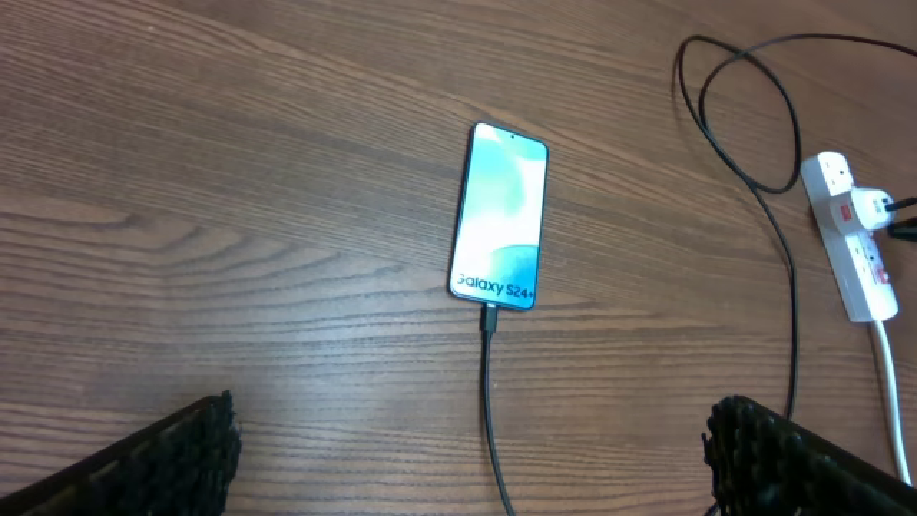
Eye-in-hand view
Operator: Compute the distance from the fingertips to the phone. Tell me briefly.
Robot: It's 29.9cm.
